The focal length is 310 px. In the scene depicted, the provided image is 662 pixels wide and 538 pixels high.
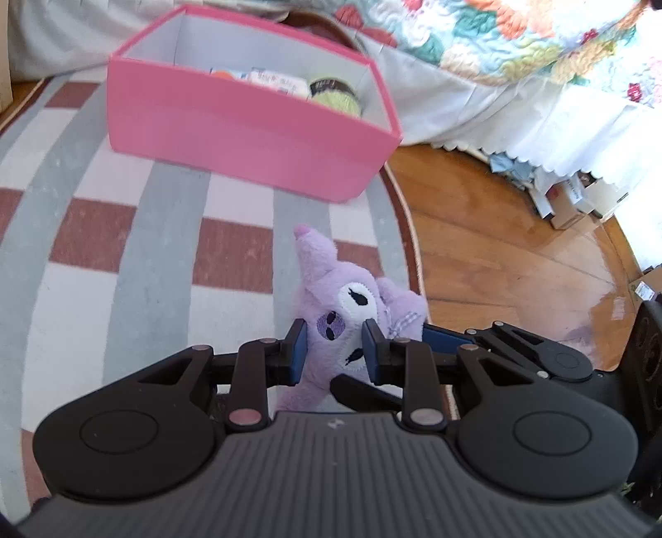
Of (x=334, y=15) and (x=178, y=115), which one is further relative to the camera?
(x=334, y=15)

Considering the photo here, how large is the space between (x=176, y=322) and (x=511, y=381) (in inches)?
8.49

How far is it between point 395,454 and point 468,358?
50 millimetres

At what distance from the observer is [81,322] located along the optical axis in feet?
0.548

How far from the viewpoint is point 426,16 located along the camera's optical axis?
1.107 ft

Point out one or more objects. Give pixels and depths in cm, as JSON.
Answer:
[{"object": "open pink box", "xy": [248, 124], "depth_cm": 24.9}, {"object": "wooden floor", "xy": [497, 248], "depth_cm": 48.9}, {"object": "purple plush toy", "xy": [331, 298], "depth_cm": 15.5}, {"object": "rug", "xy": [124, 248], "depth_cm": 21.2}, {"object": "green yarn skein", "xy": [335, 93], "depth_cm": 34.3}]

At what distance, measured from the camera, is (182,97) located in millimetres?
214

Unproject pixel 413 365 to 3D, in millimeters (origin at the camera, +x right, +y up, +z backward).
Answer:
(24, -33, -85)

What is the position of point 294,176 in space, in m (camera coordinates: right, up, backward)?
(-0.040, 0.080, -0.307)

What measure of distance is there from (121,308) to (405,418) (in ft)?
0.715

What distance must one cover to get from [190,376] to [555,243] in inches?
34.98

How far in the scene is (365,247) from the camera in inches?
13.17

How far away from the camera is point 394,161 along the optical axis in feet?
1.546

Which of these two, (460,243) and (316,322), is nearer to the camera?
(316,322)

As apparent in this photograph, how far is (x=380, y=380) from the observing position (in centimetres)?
10.2

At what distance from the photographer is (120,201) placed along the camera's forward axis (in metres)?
0.229

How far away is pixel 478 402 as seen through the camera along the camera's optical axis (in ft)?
0.208

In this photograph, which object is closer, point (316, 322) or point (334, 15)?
point (316, 322)
